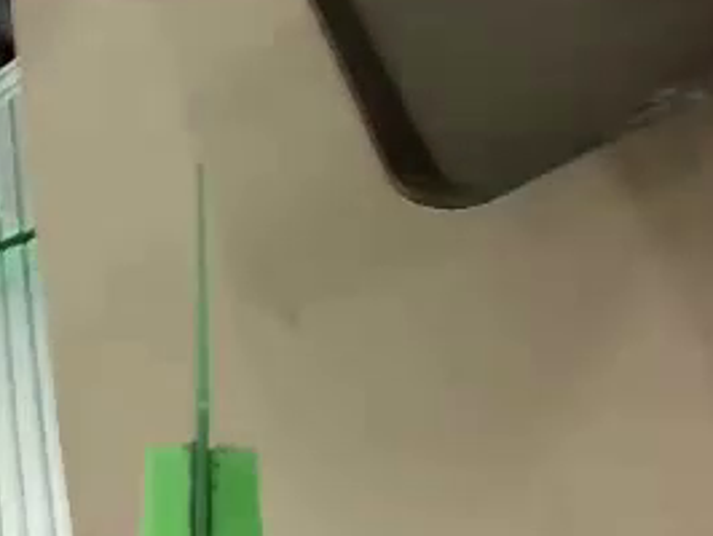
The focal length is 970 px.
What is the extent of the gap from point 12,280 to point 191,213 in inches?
13.50

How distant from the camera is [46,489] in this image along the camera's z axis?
2.559 ft

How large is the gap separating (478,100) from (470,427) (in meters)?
0.19

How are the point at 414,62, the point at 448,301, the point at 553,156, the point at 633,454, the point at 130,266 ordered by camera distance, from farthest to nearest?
the point at 130,266
the point at 448,301
the point at 633,454
the point at 414,62
the point at 553,156

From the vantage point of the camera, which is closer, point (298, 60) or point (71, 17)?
point (298, 60)

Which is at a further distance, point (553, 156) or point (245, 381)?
point (245, 381)

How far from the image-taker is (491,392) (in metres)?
0.52

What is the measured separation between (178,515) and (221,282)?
502 millimetres

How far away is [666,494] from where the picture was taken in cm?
45.4

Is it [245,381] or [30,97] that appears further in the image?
[30,97]

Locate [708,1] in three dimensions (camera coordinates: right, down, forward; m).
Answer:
(0.156, -0.112, 0.387)

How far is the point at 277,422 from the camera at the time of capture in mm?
563

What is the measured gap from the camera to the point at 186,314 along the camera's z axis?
627 mm

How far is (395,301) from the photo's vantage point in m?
0.57

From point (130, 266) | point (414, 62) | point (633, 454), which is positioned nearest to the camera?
point (414, 62)

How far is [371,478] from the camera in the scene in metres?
0.52

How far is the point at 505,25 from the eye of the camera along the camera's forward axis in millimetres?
421

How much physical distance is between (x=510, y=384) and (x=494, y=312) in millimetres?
44

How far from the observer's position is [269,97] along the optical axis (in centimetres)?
67.9

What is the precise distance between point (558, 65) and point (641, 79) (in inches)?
1.48

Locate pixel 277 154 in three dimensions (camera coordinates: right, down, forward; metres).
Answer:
(-0.053, -0.078, 0.653)

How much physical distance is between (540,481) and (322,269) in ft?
0.64

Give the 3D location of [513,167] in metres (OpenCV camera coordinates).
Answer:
(0.064, -0.040, 0.384)
